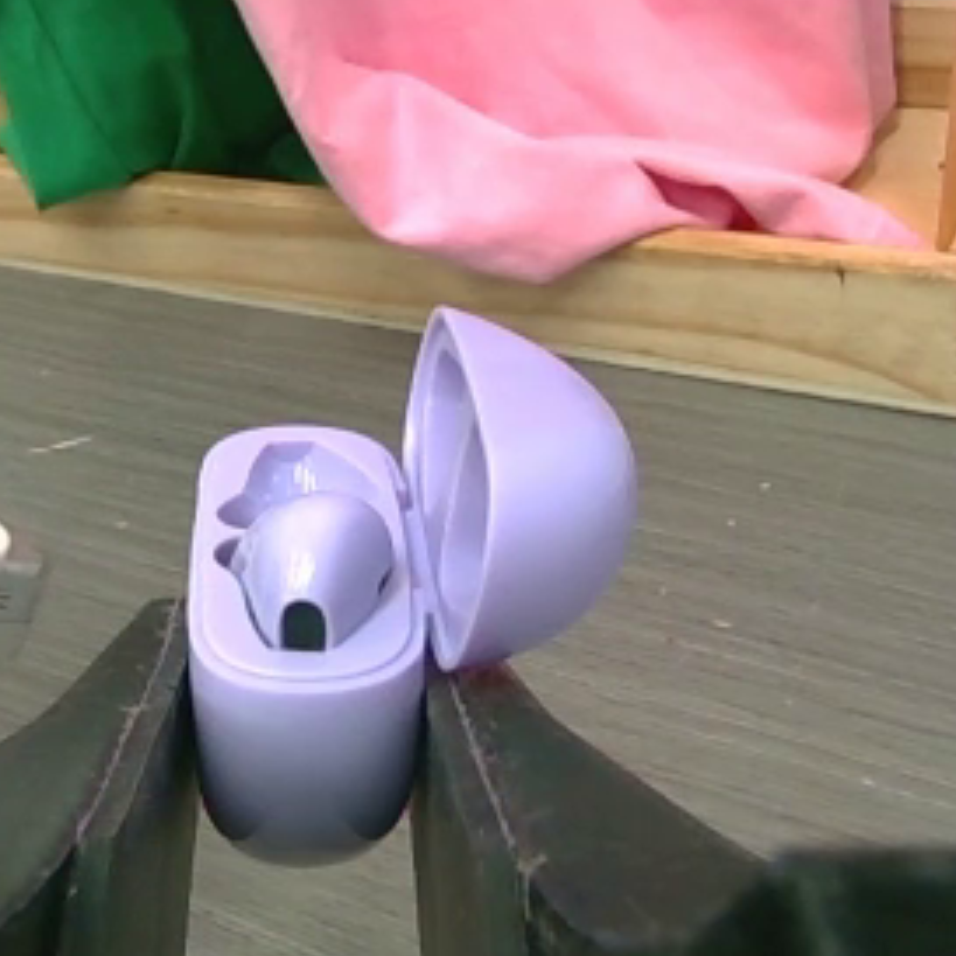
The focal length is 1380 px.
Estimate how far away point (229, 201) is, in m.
0.552
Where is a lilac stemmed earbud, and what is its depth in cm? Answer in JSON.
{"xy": [316, 558], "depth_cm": 11.4}
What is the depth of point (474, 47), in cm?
51.3
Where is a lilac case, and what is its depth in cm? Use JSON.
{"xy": [509, 506], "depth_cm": 10.7}
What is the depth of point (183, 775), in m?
0.123
